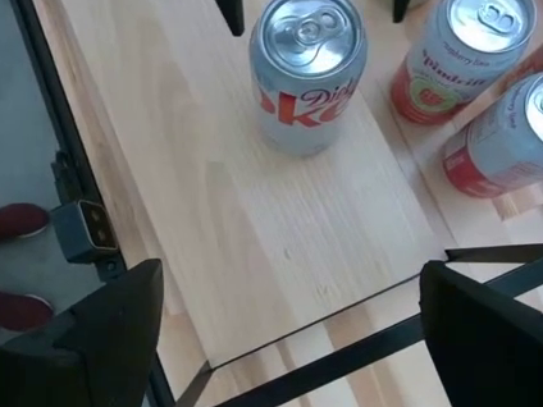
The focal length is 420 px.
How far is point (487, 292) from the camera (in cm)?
8.8
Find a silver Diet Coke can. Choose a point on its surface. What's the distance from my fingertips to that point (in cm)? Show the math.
Where the fingertips would meet: pixel (296, 279), depth: about 10.9 cm
Silver Diet Coke can: pixel (309, 65), depth: about 21.9 cm
Forward = object depth - fingertip depth = 21.9 - 10.9 = 11.0 cm
Right of the fingertips: about 1.7 cm
Down from the fingertips: about -9.4 cm
Total distance = sqrt(forward^2 + right^2 + down^2) = sqrt(11.0^2 + 1.7^2 + (-9.4)^2) = 14.6 cm
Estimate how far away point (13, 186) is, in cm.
128.1
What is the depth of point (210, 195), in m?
0.326
